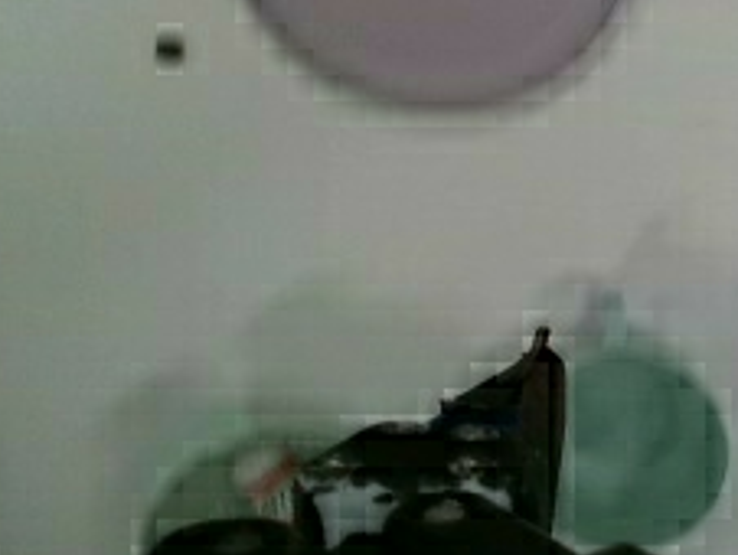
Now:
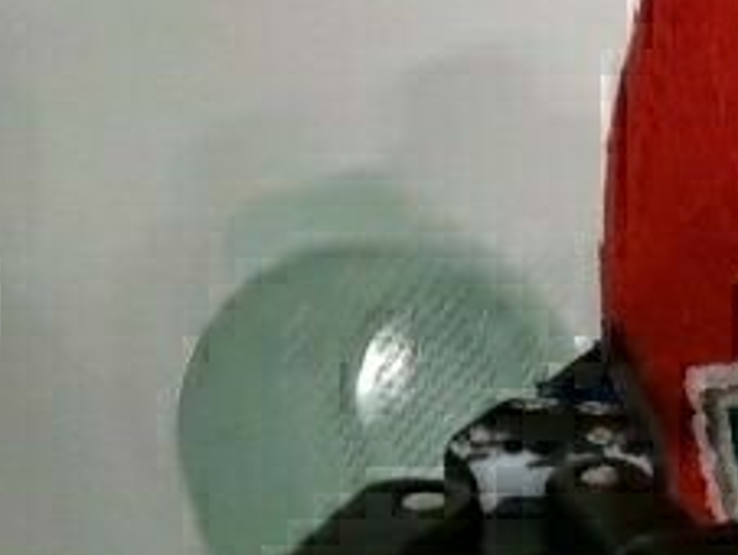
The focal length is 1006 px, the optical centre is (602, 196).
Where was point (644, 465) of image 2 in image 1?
on the gripper
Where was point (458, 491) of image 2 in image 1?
on the gripper
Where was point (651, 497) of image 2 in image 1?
on the gripper
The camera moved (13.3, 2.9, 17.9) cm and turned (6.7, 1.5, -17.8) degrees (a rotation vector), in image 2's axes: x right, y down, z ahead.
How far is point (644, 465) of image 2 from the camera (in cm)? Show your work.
Match in image 1: it moves with the camera, so can't triangulate
Estimated depth ≈ 11.4 cm
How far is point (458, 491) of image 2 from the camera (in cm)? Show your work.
Match in image 1: it moves with the camera, so can't triangulate
Estimated depth ≈ 10.6 cm
